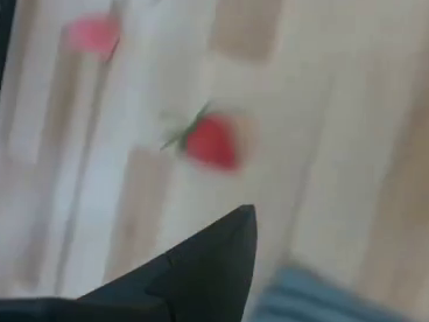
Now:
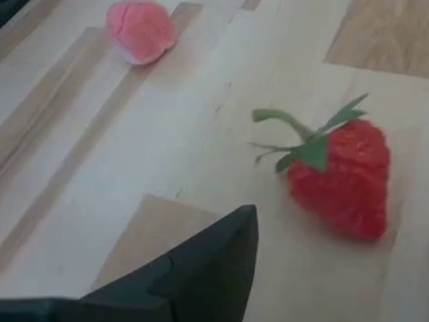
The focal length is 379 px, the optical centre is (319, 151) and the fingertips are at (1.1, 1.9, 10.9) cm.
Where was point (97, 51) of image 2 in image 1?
[76, 53]
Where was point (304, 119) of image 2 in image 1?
[192, 101]
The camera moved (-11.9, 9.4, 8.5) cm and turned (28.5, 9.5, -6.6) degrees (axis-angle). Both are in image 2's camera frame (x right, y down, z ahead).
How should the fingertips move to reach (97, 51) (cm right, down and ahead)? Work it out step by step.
Same point in image 1: (76, 53)
Lens distortion: small
Corrected for the turn = (76, 53) rotated by (-28.5, -9.5, 6.6) degrees = (-14, 211)
Parallax in y = 211 - 51 = 160 px
Pixels from centre = 211 - 151 = 60 px
Depth = (focal length · move down - pixels from centre · move ahead) / parallax = (379 · 9.4 - 60 · 8.5) / 160 = (3562.6 - 510) / 160 = 3052.6 / 160 = 19.1 cm
Right of the camera ≈ -11.4 cm
Down from the camera ≈ -5.1 cm
Offset = (right, down, depth) - fingertips = (-11.4, -5.1, 19.1) - (1.1, 1.9, 10.9) = (-12.5, -7.0, 8.2) cm
Would the fingertips close on that exact spot? no
